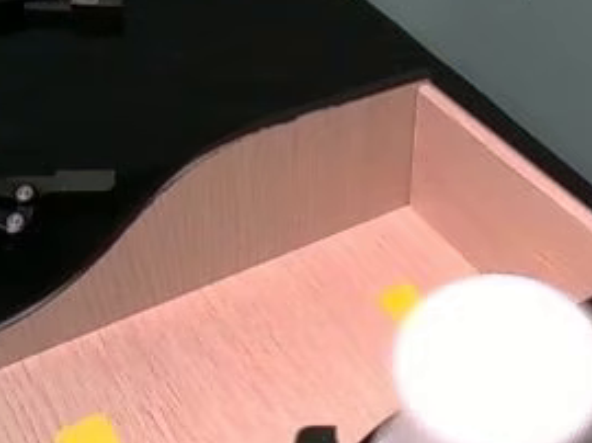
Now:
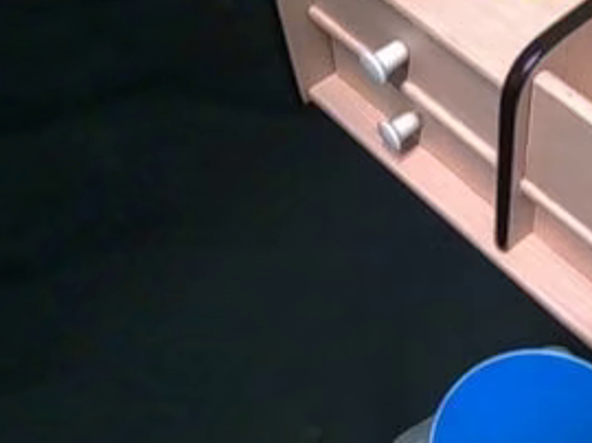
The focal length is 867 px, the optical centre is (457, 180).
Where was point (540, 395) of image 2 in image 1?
out of view
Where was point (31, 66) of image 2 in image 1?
out of view
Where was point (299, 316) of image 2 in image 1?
out of view
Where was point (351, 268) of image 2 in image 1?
out of view
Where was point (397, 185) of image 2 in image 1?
out of view
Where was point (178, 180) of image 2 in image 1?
out of view
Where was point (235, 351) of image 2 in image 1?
out of view
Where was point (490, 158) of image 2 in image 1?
out of view
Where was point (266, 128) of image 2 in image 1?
out of view
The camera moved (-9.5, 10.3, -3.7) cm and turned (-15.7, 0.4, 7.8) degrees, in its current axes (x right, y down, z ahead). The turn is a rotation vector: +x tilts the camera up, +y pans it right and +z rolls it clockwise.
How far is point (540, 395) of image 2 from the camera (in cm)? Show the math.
Match in image 1: out of view, so can't triangulate
Depth by eye: about 21.8 cm
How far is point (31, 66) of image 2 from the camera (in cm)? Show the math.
Match in image 1: out of view, so can't triangulate
Depth by eye: about 36.7 cm
